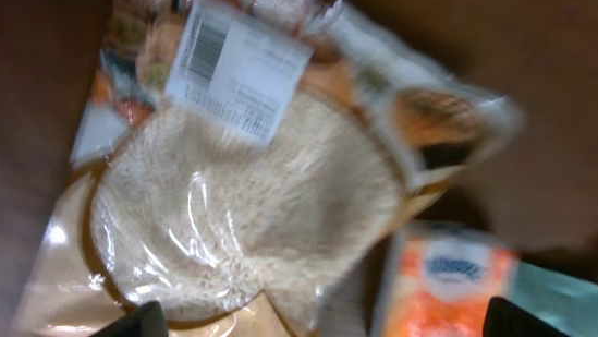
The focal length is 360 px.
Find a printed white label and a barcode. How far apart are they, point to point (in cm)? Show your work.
Printed white label: at (241, 62), depth ≈ 13.6 cm
Barcode: at (211, 36), depth ≈ 13.4 cm
Difference across the image ≈ 1.5 cm
Depth difference = 13.6 − 13.4 = 0.2 cm
Total distance = √(difference across the image² + depth difference²) = √(1.5² + 0.2²) = 1.5 cm
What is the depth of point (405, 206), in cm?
13.8
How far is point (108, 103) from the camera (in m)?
0.142
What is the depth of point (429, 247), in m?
0.146
